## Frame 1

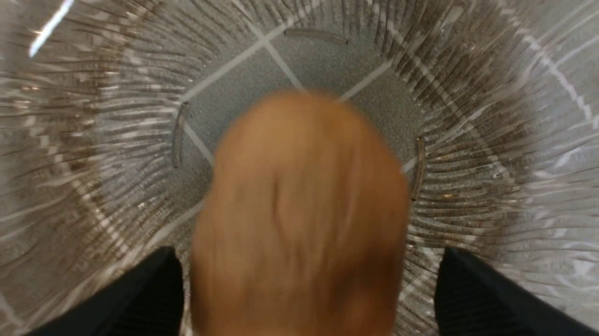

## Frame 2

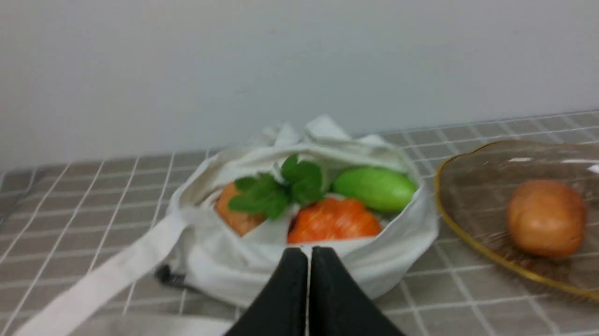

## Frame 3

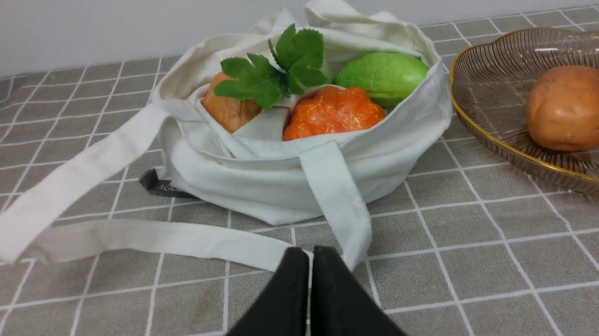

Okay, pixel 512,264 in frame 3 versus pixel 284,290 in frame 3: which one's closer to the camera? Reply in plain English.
The nearer to the camera, of pixel 512,264 in frame 3 and pixel 284,290 in frame 3, is pixel 284,290 in frame 3.

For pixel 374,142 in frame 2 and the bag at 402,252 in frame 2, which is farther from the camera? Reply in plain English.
Comparing pixel 374,142 in frame 2 with the bag at 402,252 in frame 2, the object at greater depth is pixel 374,142 in frame 2.

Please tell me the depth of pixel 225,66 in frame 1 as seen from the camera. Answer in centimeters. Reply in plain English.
Pixel 225,66 in frame 1 is at a depth of 16.9 centimetres.

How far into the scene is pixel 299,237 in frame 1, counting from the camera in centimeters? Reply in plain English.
Pixel 299,237 in frame 1 sits 10.2 centimetres from the camera.

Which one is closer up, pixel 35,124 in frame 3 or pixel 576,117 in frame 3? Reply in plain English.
In the depth comparison of pixel 35,124 in frame 3 and pixel 576,117 in frame 3, the closer one is pixel 576,117 in frame 3.

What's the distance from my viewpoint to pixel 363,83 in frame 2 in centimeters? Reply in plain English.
From where the picture was taken, pixel 363,83 in frame 2 is about 57.5 centimetres away.

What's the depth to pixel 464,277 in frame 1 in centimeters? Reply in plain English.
The range from the camera to pixel 464,277 in frame 1 is 10.1 centimetres.

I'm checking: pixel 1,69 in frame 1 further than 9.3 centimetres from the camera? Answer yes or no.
yes

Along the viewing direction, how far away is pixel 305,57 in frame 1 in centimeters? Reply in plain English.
Pixel 305,57 in frame 1 sits 17.6 centimetres from the camera.

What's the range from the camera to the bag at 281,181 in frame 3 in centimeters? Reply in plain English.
From where the picture was taken, the bag at 281,181 in frame 3 is about 26.3 centimetres away.

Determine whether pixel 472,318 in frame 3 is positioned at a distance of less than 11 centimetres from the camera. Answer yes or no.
no

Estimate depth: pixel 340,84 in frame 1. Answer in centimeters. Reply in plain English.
The camera sees pixel 340,84 in frame 1 at a depth of 17.5 centimetres.

